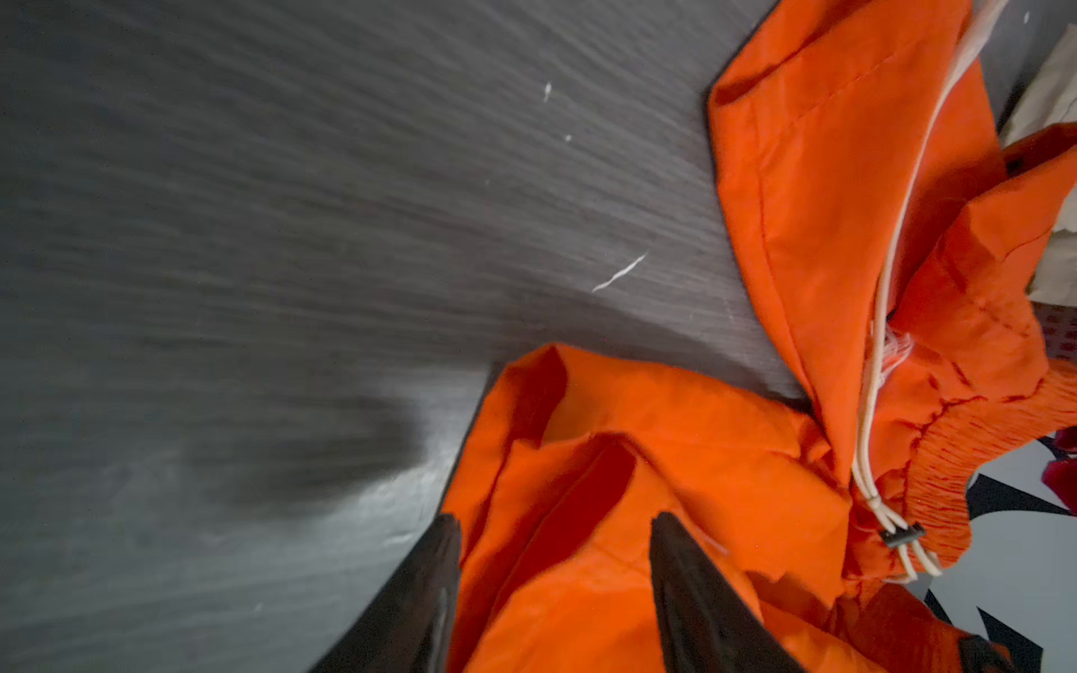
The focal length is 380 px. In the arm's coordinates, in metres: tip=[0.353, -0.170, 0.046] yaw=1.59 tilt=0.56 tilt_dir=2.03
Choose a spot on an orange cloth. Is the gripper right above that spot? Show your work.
Orange cloth: at (551, 461)
Going straight down, the gripper lands at: (506, 484)
Error right in the picture ≈ 0.014 m
Error up in the picture ≈ 0.004 m
Picture right, in the arm's axes = (cos(yaw), sin(yaw)) = (cos(1.59), sin(1.59)) = (-0.019, 1.000)
Picture up, in the arm's axes = (-sin(yaw), cos(yaw)) = (-1.000, -0.019)
Move = error right * picture right + error up * picture up = 0.014 * (-0.019, 1.000) + 0.004 * (-1.000, -0.019) = (-0.004, 0.014) m
Target = tip + move = (0.353, -0.170) + (-0.004, 0.014) = (0.349, -0.156) m
Distance to move = sqrt((-0.004)^2 + 0.014^2) = 0.015 m
Lined up (within 0.02 m)? 0.015 < 0.02, so yes
